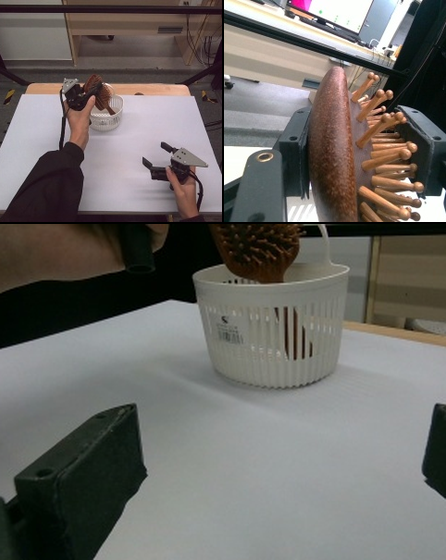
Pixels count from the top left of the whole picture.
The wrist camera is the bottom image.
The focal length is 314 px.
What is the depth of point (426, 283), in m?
1.267
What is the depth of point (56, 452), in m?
0.064
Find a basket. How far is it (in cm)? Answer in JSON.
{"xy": [273, 332], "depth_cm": 27.7}
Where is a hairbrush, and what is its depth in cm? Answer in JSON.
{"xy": [255, 249], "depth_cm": 29.4}
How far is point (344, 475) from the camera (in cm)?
20.4
